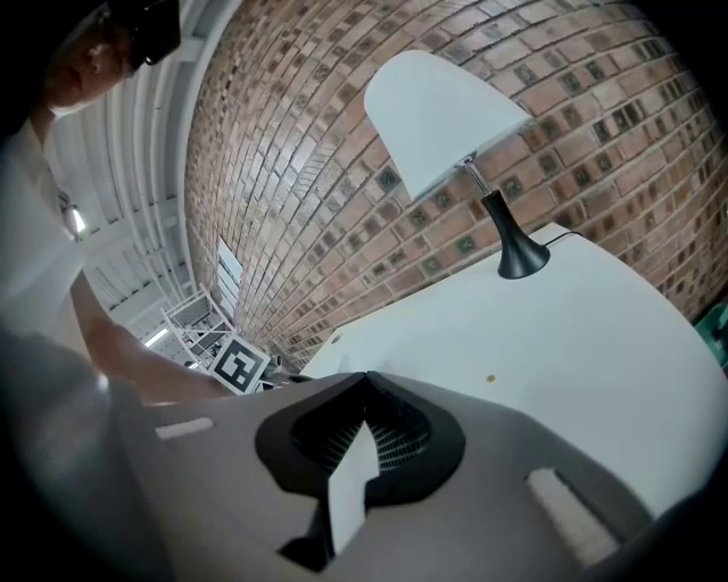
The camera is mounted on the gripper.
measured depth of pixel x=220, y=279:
127 cm
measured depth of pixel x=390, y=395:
8 cm
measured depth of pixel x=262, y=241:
71 cm
